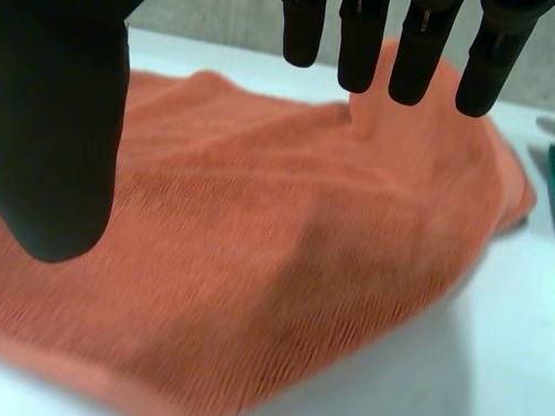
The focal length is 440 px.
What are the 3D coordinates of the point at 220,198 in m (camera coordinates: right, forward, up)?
(-0.036, 0.277, 0.006)

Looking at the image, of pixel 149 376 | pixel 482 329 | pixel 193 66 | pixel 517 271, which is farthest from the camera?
pixel 193 66

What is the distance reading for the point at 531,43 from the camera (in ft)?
1.93

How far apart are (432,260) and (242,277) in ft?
0.36

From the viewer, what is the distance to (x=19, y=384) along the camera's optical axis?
0.16 metres

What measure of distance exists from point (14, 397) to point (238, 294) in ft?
0.32

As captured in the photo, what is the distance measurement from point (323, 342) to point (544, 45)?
0.59m

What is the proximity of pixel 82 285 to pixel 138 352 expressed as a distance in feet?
0.17

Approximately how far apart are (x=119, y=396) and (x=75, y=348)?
3.2 centimetres

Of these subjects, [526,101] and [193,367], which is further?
[526,101]

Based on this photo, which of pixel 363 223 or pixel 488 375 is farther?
pixel 363 223

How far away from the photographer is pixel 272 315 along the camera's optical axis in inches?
7.92

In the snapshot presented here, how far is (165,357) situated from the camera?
177mm

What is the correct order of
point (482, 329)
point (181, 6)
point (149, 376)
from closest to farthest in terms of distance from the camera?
point (149, 376) < point (482, 329) < point (181, 6)

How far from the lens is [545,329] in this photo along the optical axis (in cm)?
21.3

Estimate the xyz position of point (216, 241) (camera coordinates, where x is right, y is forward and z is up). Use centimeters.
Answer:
(-3.4, 24.5, -1.9)

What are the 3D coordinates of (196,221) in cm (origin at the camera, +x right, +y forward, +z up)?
(-4.8, 25.7, -0.8)

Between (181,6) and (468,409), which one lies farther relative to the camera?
(181,6)

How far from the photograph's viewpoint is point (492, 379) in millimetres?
184

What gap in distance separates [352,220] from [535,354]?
0.396 feet

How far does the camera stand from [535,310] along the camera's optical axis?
0.737 feet

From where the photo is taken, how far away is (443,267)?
0.801 ft

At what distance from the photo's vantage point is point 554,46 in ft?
1.91
